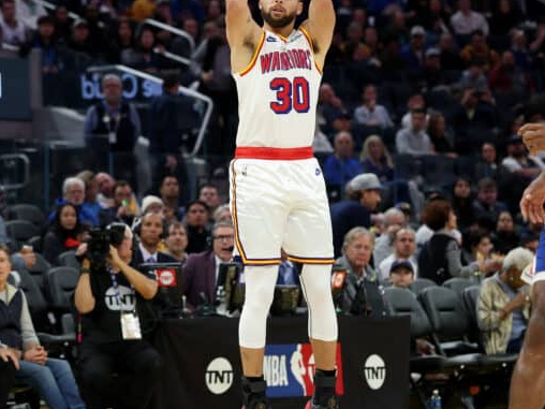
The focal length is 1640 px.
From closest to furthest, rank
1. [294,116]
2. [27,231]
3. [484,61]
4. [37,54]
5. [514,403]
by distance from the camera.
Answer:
[514,403] → [294,116] → [27,231] → [37,54] → [484,61]

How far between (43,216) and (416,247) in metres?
3.87

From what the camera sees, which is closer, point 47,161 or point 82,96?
point 47,161

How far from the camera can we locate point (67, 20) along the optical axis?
20955 millimetres

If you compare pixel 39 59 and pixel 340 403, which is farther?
pixel 39 59

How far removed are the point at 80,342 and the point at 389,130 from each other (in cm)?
922

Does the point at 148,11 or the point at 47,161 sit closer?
the point at 47,161

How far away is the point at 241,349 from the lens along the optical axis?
877 centimetres

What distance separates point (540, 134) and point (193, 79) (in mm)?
14258

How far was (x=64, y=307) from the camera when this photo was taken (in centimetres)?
1435

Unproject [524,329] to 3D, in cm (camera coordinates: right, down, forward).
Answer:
(232, 115, 1518)

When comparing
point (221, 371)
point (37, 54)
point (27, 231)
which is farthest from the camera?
point (37, 54)

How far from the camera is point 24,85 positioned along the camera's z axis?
19.9m

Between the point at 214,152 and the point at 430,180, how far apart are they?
2.73 metres

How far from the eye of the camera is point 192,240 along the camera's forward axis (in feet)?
52.9

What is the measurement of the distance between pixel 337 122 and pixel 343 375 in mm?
6477

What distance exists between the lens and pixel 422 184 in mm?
19905

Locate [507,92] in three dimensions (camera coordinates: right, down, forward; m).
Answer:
(3.44, -1.63, 23.92)

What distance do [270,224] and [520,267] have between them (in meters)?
6.73

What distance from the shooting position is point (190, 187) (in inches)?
707

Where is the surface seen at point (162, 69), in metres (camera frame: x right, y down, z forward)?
(-1.46, -1.79, 21.72)

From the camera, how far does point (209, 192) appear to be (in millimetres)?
17532

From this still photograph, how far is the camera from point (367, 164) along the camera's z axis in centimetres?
1914
